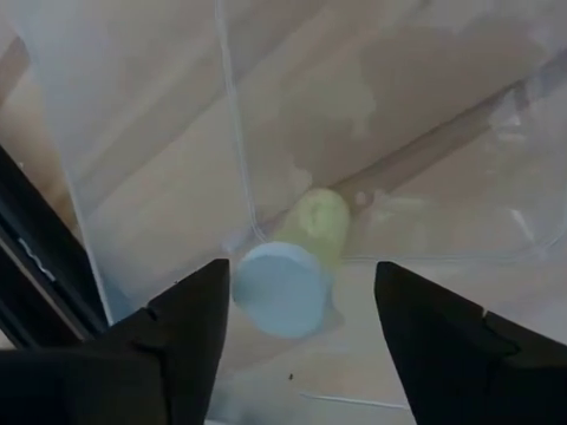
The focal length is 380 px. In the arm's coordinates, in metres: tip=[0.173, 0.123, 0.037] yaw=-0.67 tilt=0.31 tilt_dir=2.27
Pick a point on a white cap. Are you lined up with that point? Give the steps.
White cap: pixel (278, 289)
Where the gripper would land: (310, 283)
Offset right in the picture ≈ -0.008 m
Offset up in the picture ≈ 0.000 m
Picture right, in the arm's axes = (cos(yaw), sin(yaw)) = (cos(-0.67), sin(-0.67)) = (0.784, -0.621)
Picture up, in the arm's axes = (-sin(yaw), cos(yaw)) = (0.621, 0.784)
Move = offset right × picture right + offset up × picture up = -0.008 × (0.784, -0.621) + 0.000 × (0.621, 0.784) = (-0.006, 0.005) m
New position = tip + move = (0.173, 0.123) + (-0.006, 0.005) = (0.167, 0.128) m
Distance to move = √((-0.006)² + 0.005²) = 0.008 m
Lined up (within 0.02 m)? 0.008 < 0.02, so yes
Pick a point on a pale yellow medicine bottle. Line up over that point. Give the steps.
Pale yellow medicine bottle: pixel (315, 224)
Where the gripper would land: (310, 283)
Offset right in the picture ≈ -0.005 m
Offset up in the picture ≈ 0.009 m
Picture right, in the arm's axes = (cos(yaw), sin(yaw)) = (cos(-0.67), sin(-0.67)) = (0.784, -0.621)
Picture up, in the arm's axes = (-sin(yaw), cos(yaw)) = (0.621, 0.784)
Move = offset right × picture right + offset up × picture up = -0.005 × (0.784, -0.621) + 0.009 × (0.621, 0.784) = (0.002, 0.010) m
New position = tip + move = (0.173, 0.123) + (0.002, 0.010) = (0.175, 0.133) m
Distance to move = √(0.002² + 0.010²) = 0.010 m
Lined up before the move (within 0.02 m)? 0.010 < 0.02, so yes
